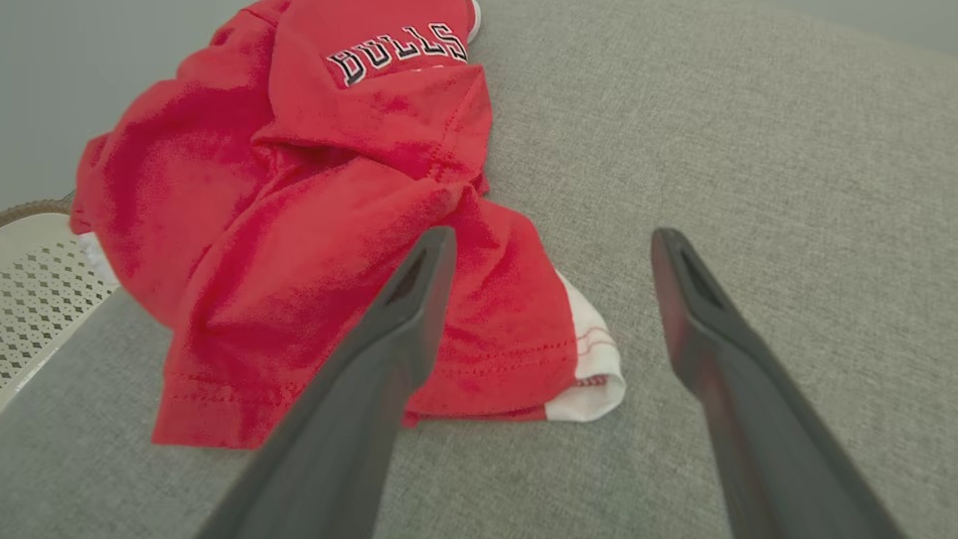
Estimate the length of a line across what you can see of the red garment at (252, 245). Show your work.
Actual size ≈ 12.5 cm
Edge pixels: (125, 287), (482, 170)
Apparent size = √((482 − 125)² + (287 − 170)²) = 376 px
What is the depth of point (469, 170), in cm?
18.7
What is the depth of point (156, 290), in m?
0.16
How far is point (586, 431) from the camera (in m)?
0.14
